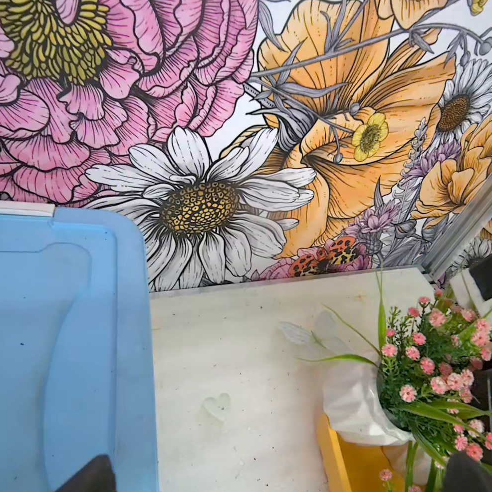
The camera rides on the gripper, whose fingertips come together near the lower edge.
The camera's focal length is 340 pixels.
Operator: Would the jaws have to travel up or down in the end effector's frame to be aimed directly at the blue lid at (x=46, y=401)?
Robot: down
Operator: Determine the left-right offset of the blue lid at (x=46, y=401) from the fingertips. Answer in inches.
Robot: 5.7 left
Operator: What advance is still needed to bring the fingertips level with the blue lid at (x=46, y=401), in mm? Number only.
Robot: 90
